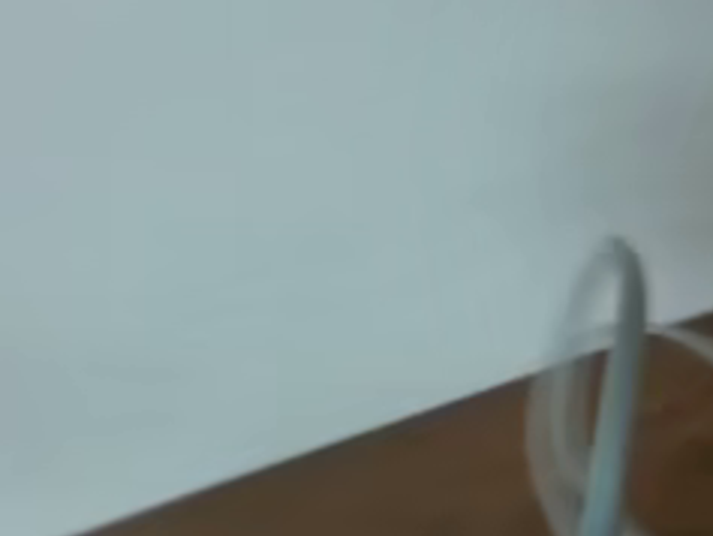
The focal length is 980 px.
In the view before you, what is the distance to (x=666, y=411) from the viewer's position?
1.550 ft

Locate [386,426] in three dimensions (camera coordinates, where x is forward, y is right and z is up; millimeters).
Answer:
(542, 18, -87)

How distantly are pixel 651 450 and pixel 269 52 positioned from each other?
0.269 meters

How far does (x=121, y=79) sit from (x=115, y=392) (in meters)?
0.190

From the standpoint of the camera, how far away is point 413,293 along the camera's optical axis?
0.447m

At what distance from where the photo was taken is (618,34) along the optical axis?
33.9cm

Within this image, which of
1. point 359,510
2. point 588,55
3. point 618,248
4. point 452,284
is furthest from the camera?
point 359,510

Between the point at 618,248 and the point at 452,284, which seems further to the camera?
the point at 452,284

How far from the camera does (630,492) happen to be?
45.9 centimetres

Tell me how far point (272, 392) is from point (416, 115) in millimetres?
193

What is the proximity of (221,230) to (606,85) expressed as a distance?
0.160 meters

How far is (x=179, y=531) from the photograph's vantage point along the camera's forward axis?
1.866 feet

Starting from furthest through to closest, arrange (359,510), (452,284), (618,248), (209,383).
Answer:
(359,510), (209,383), (452,284), (618,248)

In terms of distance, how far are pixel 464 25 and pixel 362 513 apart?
28.6 centimetres

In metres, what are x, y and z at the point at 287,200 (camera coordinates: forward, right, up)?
(0.391, -0.024, 0.026)

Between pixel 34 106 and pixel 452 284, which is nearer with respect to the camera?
pixel 34 106

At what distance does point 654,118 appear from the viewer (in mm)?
372

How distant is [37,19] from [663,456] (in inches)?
12.86

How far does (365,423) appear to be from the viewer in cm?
53.5

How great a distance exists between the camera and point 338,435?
543 millimetres

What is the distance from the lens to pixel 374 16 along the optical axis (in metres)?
0.327

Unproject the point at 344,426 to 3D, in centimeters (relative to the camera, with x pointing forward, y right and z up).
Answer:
(53.5, -0.4, -8.5)
